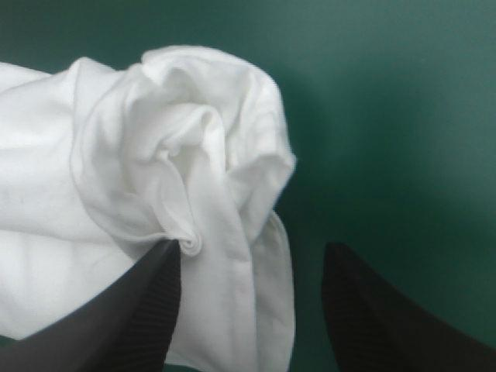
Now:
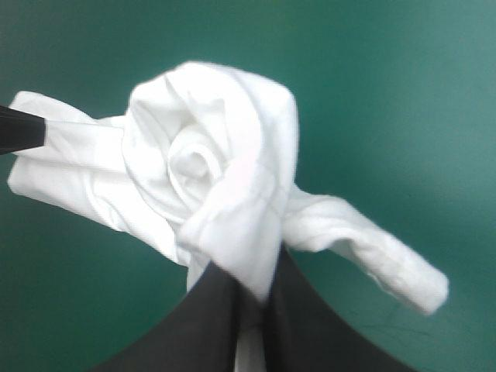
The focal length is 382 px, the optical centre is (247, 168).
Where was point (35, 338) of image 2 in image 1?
out of view
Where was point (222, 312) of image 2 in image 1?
on the gripper
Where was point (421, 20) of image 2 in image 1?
out of view
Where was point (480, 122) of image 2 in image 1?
out of view
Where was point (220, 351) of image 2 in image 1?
on the gripper
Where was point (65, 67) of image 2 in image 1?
out of view
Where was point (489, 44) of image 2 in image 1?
out of view
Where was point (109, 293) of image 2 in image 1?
out of view
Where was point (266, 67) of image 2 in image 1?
out of view
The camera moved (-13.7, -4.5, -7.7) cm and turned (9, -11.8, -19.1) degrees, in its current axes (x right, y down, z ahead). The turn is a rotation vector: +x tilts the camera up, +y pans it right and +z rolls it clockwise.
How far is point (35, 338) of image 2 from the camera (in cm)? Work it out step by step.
In image 1: out of view, so can't triangulate
Depth by eye: about 41.2 cm
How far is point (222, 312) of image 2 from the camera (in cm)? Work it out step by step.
In image 1: it moves with the camera, so can't triangulate
Depth by eye: about 7.9 cm
